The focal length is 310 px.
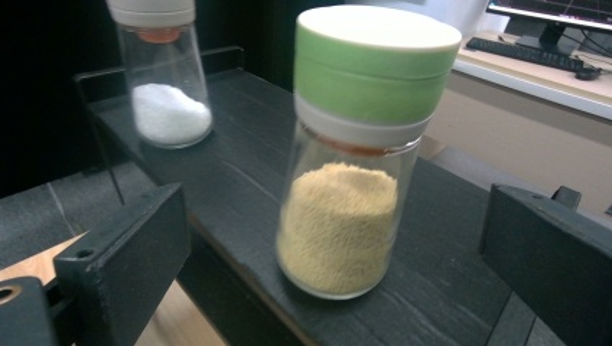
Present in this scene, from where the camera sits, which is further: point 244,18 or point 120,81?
point 244,18

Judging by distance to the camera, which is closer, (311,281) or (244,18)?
(311,281)

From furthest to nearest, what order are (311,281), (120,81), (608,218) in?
1. (608,218)
2. (120,81)
3. (311,281)

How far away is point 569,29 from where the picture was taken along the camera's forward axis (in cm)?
147.1

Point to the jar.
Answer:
(357, 160)

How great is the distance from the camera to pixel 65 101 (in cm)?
127.8

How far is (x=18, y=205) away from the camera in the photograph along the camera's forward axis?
4.772ft

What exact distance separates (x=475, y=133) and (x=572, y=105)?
1.103 ft

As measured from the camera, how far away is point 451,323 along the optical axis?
18.7 cm

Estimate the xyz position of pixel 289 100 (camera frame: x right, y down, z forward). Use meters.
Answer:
(-0.020, -0.092, 0.399)

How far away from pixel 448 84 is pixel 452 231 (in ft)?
4.088

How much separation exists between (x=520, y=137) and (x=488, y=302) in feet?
4.025

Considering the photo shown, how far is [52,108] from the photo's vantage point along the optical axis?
1.268 m

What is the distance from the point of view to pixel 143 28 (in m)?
0.235

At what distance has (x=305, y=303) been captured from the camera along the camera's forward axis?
18.8cm

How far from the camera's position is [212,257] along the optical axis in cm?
39.2

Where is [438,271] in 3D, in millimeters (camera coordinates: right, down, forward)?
(92, 69, 217)

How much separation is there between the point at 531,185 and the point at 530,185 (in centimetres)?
1.1
